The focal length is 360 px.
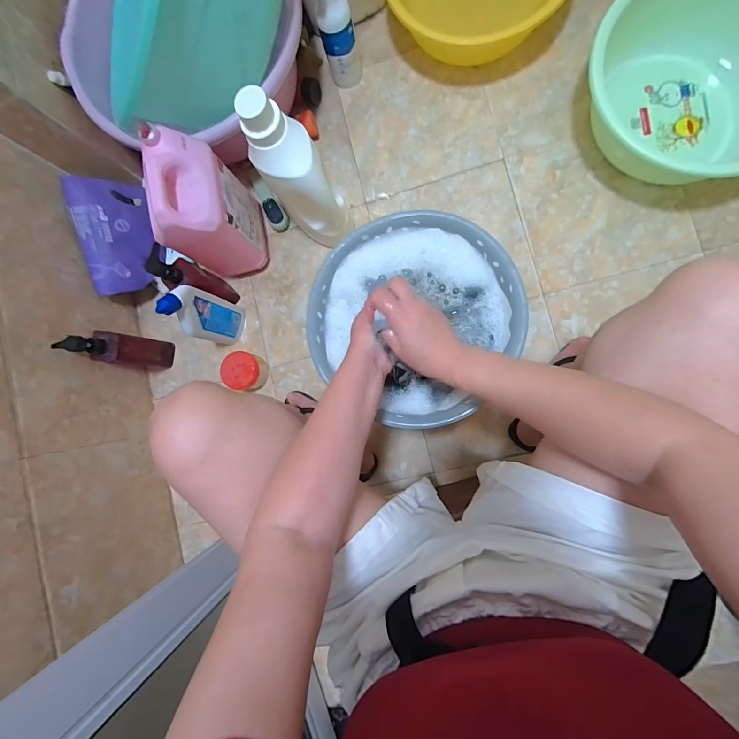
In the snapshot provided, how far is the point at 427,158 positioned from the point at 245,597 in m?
0.746

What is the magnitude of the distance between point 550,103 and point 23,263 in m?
0.911

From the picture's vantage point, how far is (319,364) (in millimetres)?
501

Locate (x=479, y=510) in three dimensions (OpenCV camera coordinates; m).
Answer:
(0.134, 0.172, 0.432)

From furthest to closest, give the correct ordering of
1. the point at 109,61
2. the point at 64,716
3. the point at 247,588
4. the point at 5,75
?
the point at 109,61
the point at 5,75
the point at 64,716
the point at 247,588

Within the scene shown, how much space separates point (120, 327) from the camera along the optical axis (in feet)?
2.149

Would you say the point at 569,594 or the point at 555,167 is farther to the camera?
the point at 555,167

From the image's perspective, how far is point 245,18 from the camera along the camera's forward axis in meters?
0.468

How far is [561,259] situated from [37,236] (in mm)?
877

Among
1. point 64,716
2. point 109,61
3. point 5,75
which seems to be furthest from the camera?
point 109,61

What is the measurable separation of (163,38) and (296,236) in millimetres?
333

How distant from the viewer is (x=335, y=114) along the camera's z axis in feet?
2.306

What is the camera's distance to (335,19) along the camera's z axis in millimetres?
574

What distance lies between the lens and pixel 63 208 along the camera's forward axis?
0.596m

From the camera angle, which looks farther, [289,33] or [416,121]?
[416,121]

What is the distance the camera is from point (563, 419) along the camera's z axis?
0.292m

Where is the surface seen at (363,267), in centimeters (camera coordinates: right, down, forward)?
(-0.8, -14.6, 50.9)

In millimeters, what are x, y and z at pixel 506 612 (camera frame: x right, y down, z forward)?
(119, 211, 308)

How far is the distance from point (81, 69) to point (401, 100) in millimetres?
528

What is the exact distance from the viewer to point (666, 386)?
11.32 inches

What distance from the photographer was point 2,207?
513 mm

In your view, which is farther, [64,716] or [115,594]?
[115,594]

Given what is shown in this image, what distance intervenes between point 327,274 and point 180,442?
30.1 cm
